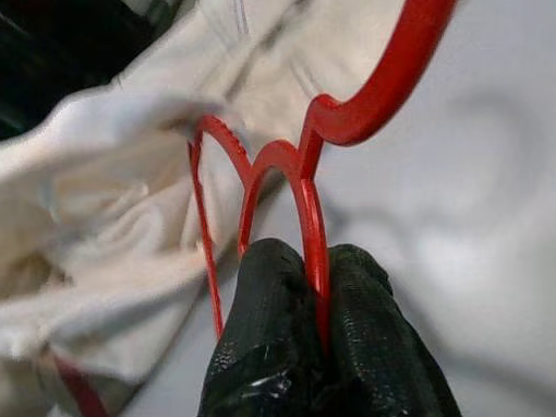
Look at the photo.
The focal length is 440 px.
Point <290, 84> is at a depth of 11.6 inches.
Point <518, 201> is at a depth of 5.7 inches.
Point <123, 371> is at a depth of 9.6 inches.
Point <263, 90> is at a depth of 12.6 inches.
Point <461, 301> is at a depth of 5.5 inches.
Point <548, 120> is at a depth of 6.0 inches.
